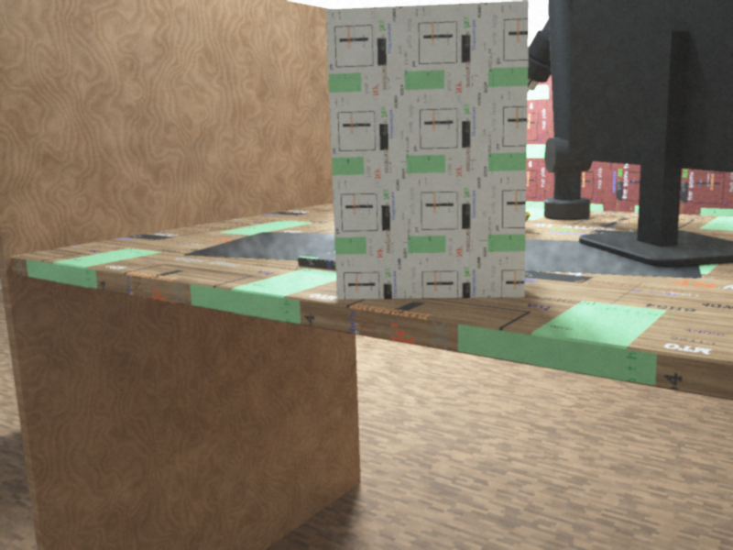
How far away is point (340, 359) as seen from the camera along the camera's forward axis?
1.803m

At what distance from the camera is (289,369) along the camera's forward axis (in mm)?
1644

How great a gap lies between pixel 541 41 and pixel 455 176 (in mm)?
934

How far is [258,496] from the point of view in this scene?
1.600 meters

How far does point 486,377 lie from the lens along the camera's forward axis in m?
2.703

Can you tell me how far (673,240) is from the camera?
37.04 inches

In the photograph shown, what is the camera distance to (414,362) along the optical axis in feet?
9.502

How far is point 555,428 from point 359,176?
172.7 cm

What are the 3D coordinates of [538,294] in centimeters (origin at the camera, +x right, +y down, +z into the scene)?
(17.8, 2.0, 74.3)

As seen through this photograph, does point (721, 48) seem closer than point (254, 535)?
Yes

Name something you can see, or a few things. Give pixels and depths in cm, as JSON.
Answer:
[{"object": "box", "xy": [429, 149], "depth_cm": 70.8}]

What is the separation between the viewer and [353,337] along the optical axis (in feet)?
6.036

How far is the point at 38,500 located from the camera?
1.162 m

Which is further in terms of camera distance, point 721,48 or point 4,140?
point 4,140

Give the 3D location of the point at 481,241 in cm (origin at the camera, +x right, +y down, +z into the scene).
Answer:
(11.6, -3.4, 72.3)

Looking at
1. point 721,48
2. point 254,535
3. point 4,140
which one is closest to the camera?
point 721,48

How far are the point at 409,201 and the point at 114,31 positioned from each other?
0.743 m

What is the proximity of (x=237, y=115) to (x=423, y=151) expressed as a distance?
82.1cm
